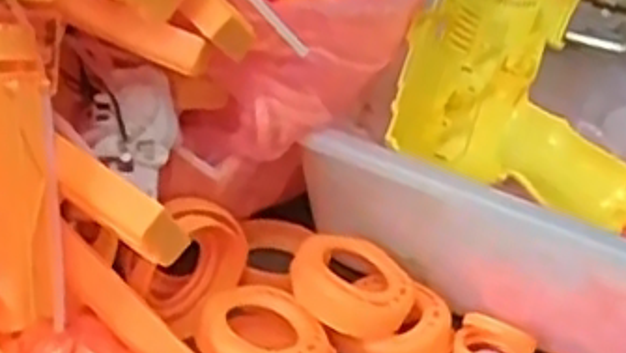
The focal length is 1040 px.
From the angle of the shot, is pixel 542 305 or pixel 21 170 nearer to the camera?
pixel 21 170

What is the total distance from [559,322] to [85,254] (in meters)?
0.222

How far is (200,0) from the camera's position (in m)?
0.418

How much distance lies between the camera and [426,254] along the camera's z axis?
51.0cm

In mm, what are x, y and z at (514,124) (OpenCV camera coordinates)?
(98, -26, 509)

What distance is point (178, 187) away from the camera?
0.481 meters

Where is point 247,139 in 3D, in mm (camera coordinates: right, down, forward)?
(-30, -17, 483)

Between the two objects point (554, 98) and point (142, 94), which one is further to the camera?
point (554, 98)

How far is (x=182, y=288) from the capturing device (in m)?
0.500

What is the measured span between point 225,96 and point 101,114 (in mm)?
57

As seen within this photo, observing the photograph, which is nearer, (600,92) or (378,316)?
(378,316)

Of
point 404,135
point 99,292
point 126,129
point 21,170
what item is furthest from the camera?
point 404,135

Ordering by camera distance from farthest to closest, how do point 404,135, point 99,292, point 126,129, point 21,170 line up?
point 404,135 > point 126,129 > point 99,292 > point 21,170

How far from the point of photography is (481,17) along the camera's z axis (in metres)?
0.552

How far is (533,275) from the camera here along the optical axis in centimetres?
47.1

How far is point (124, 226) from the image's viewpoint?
38.3 cm

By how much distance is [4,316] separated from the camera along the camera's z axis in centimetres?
37.2

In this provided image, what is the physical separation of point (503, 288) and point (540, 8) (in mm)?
148

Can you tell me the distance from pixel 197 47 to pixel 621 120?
0.248 metres

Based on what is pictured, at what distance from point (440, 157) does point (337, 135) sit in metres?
0.061

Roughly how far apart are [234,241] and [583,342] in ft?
0.552

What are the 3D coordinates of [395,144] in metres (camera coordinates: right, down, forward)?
(0.039, -0.015, 0.494)

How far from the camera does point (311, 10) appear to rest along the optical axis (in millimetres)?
471
